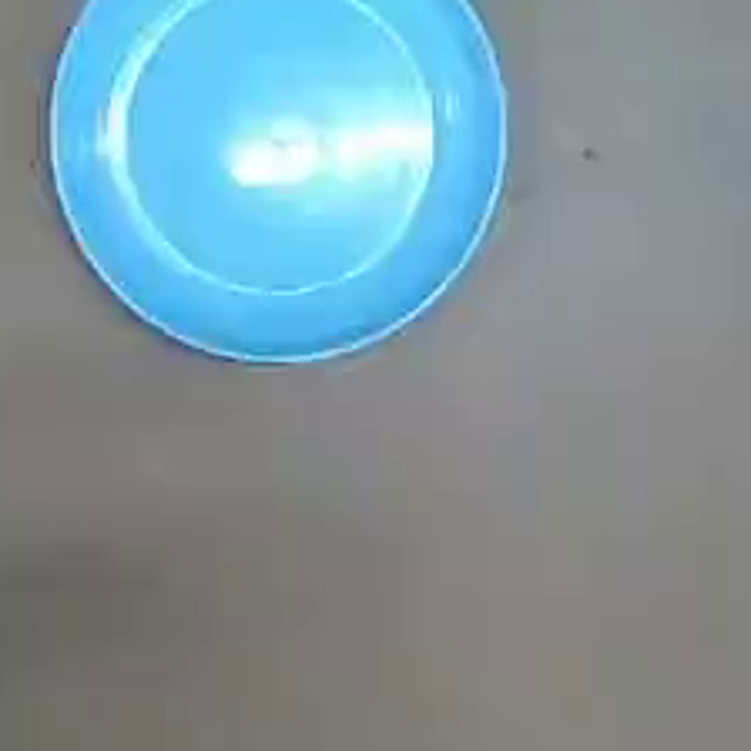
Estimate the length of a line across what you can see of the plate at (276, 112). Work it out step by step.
True span ≈ 19.7 cm
Opposite edges: (51, 130), (504, 130)
Span in pixels = 504 − 51 = 453 px
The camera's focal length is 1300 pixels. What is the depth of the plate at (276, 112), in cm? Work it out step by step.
Depth = focal length × true span / span in pixels = 1300 × 19.7 / 453 = 56.5 cm
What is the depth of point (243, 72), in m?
0.572
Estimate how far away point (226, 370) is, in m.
0.599
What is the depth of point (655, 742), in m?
0.628
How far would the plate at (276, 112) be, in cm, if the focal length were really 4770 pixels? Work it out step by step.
Depth = focal length × true span / span in pixels = 4770 × 19.7 / 453 = 207.4 cm
